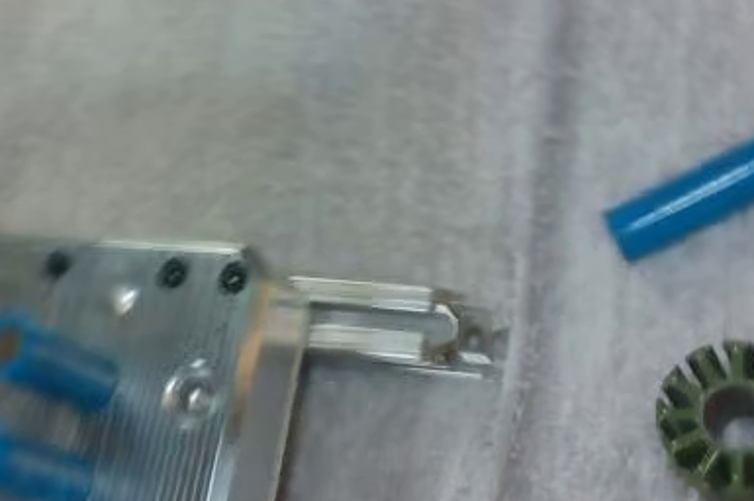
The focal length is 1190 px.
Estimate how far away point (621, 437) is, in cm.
35.9
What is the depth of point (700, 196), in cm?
36.0
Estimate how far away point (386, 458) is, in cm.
38.8
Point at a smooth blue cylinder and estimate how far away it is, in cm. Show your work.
Location: (745, 175)
Edges: (705, 161), (731, 214)
Size in pixels = sqrt((731 - 705)^2 + (214 - 161)^2) = 59 px
True size: about 1.8 cm
Depth = focal length * true size / size in pixels = 1190 * 1.8 / 59 = 36.3 cm
